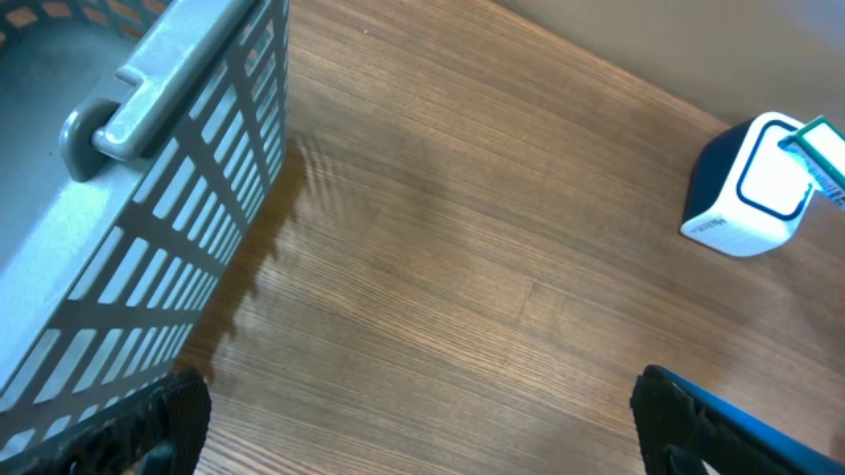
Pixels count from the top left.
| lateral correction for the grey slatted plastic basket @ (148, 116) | left |
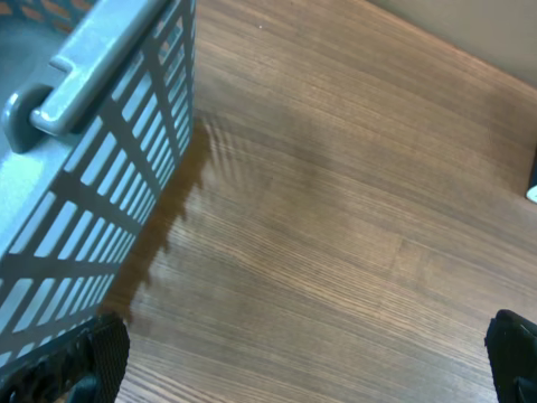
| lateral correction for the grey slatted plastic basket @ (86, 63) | left |
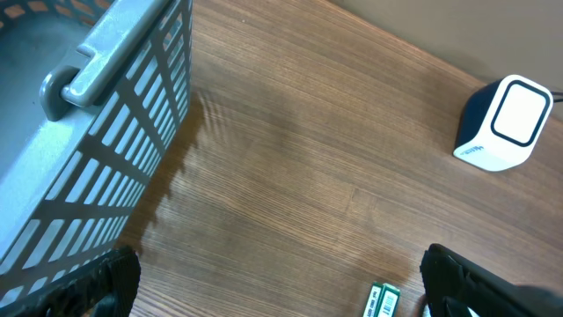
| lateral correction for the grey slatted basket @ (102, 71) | left |
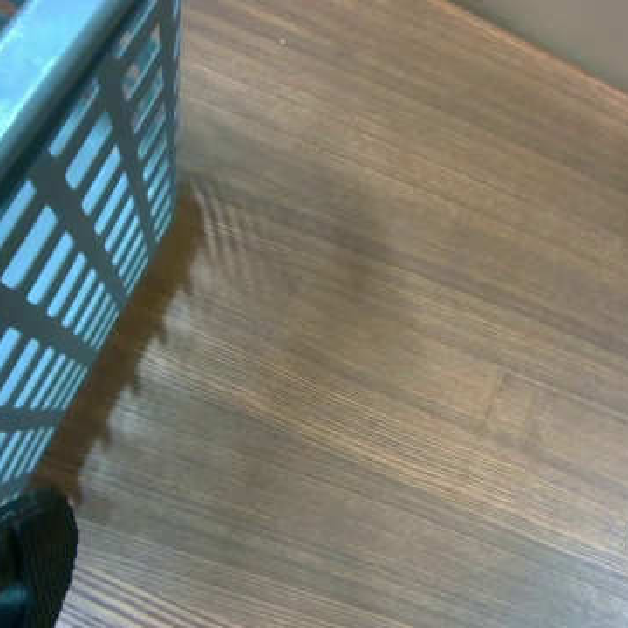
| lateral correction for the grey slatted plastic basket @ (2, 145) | left |
